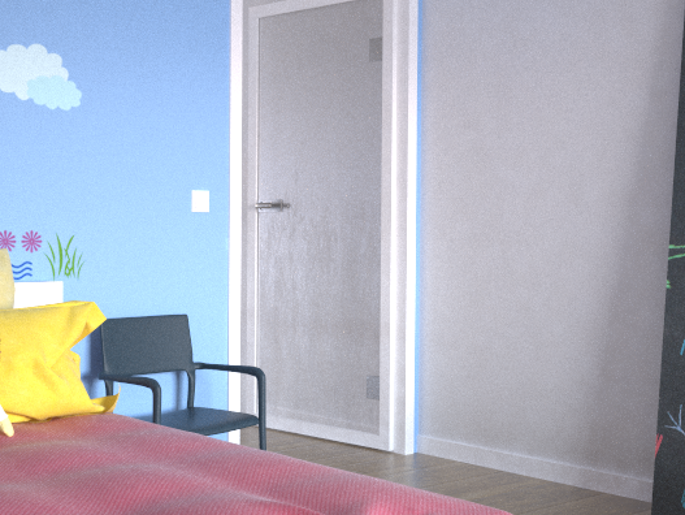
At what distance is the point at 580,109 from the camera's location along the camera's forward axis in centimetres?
450

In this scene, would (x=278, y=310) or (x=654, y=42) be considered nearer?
(x=654, y=42)

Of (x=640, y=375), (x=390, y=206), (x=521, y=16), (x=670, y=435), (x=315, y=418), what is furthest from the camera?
(x=315, y=418)

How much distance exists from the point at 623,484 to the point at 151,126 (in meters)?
2.19

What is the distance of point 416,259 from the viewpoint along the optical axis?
510 cm

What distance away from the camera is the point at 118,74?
4017 millimetres

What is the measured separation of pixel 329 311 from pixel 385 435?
631 millimetres

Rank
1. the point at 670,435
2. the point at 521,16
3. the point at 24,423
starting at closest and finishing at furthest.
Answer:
the point at 24,423 → the point at 670,435 → the point at 521,16

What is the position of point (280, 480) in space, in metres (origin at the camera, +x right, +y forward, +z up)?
(-0.13, 2.45, -0.47)

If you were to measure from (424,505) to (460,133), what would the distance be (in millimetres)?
2836

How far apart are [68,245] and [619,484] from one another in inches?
87.3

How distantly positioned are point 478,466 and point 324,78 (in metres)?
1.88

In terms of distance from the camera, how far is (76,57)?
3894 mm

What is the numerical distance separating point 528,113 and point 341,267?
115 centimetres

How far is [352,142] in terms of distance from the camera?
5.23m

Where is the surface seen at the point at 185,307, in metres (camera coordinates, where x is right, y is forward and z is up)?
(-0.58, 4.24, -0.19)

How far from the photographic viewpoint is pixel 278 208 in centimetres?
555

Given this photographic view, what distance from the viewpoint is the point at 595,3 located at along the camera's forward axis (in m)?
4.44

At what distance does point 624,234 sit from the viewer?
172 inches

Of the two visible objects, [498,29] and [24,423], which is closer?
[24,423]

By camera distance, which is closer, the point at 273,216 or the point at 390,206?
the point at 390,206

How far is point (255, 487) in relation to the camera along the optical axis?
2.42m

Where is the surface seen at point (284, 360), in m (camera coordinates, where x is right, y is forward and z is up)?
(-0.28, 5.55, -0.50)
